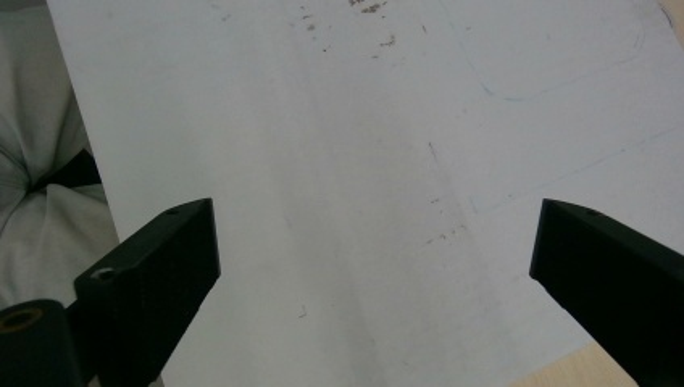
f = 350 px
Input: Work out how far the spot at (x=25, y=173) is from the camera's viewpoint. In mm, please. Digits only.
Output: 406
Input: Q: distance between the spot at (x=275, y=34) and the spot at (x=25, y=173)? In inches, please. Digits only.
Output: 14.0
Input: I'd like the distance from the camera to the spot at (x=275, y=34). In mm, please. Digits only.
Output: 279
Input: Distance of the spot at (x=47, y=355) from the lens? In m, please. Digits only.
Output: 0.049
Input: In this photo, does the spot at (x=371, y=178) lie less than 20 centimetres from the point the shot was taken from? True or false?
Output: false
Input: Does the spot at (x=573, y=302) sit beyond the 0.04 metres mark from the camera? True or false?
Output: true
